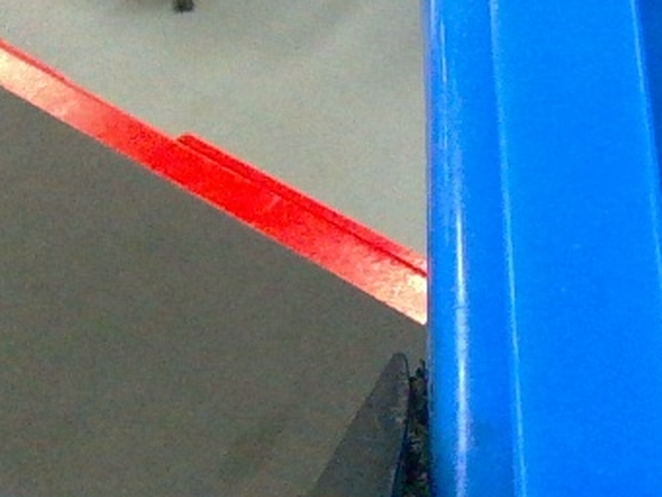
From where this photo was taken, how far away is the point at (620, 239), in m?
0.068 m
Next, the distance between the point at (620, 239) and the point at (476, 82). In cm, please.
2.7 cm
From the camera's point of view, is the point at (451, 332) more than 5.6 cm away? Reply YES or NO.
YES
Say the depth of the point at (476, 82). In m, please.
0.085 m
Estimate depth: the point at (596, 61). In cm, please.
7.3 cm
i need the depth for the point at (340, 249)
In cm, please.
47.2 cm
